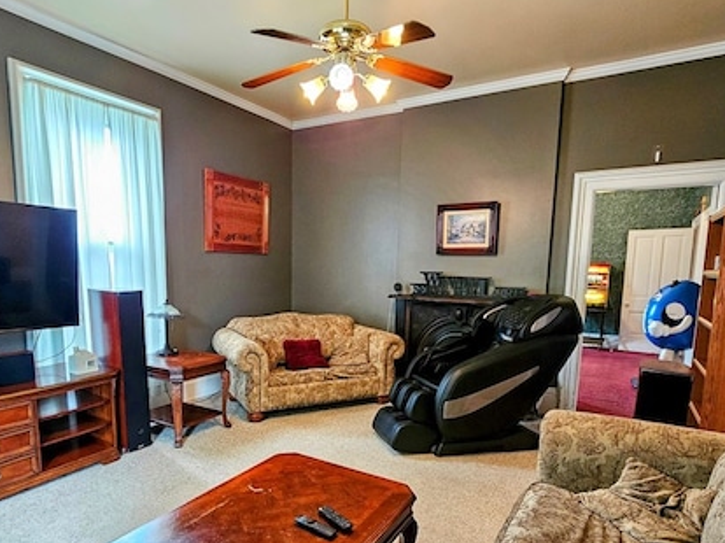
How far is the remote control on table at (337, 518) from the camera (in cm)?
154.0
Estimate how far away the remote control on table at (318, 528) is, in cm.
150.2
